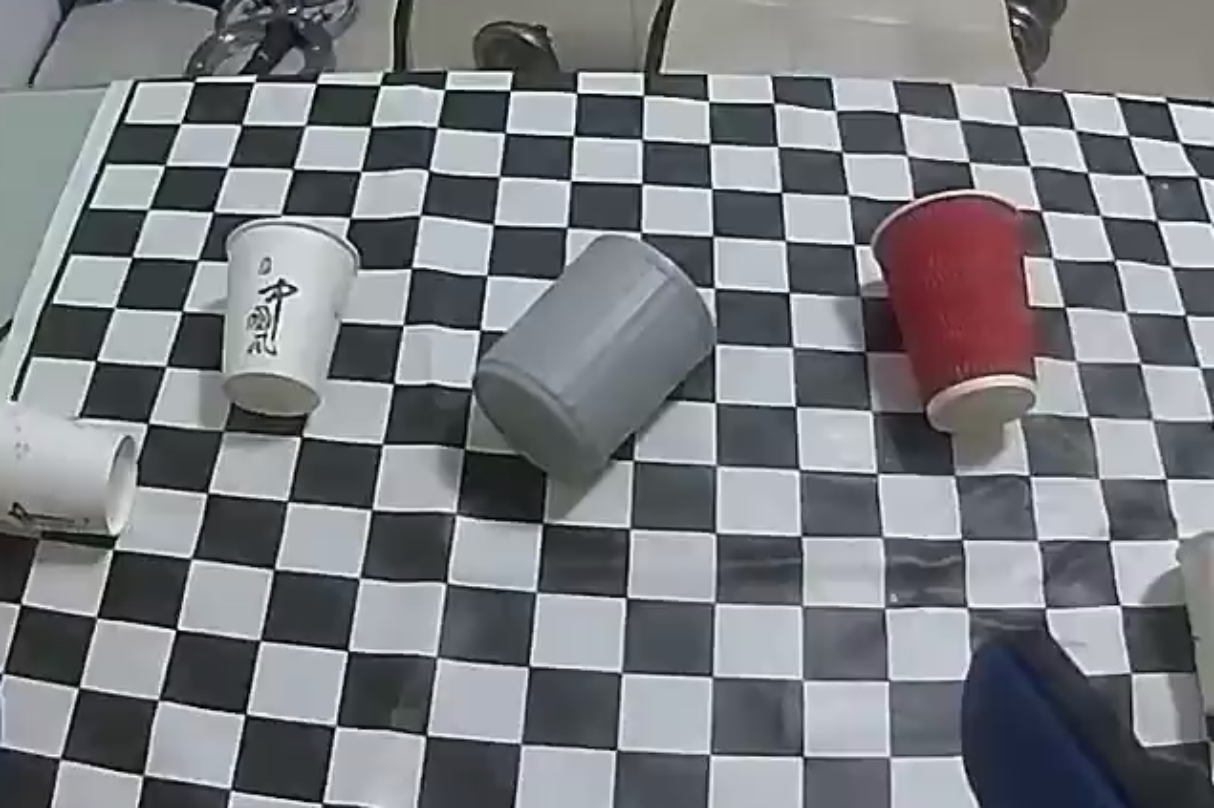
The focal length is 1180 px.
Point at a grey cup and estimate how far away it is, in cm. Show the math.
Position in the image: (618, 329)
Opposite edges: (511, 444), (677, 270)
Apparent size = √((677 − 511)² + (444 − 270)²) = 240 px
Actual size ≈ 12.1 cm
Depth = focal length × actual size ÷ apparent size = 1180 × 12.1 ÷ 240 = 59.5 cm
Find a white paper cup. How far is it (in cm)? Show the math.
Position in the image: (289, 268)
Opposite edges: (277, 414), (297, 220)
Apparent size = √((297 − 277)² + (414 − 220)²) = 195 px
Actual size ≈ 10.5 cm
Depth = focal length × actual size ÷ apparent size = 1180 × 10.5 ÷ 195 = 63.5 cm
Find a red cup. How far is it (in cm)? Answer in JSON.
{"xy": [947, 251], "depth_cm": 59.5}
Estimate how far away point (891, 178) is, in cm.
72.3
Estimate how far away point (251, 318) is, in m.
0.612
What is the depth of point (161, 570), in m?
0.582
